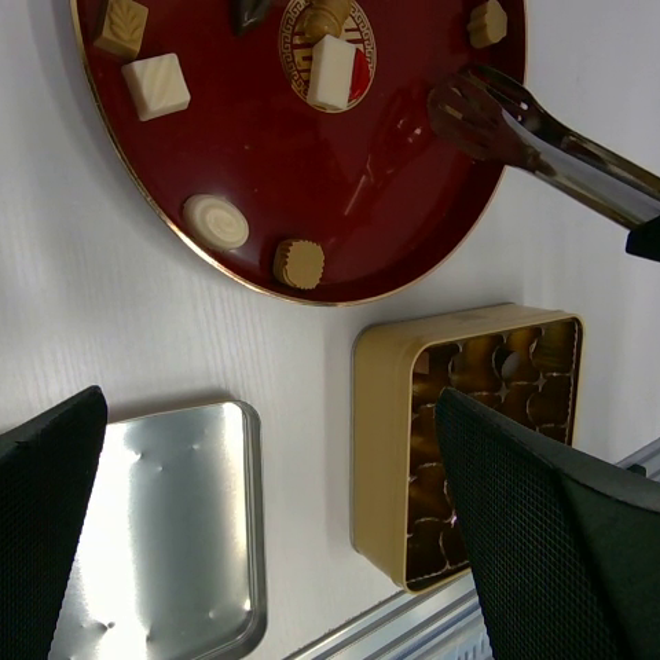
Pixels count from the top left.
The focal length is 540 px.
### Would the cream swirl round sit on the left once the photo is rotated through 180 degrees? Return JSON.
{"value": "no"}

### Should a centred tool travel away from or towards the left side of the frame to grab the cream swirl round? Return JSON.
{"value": "towards"}

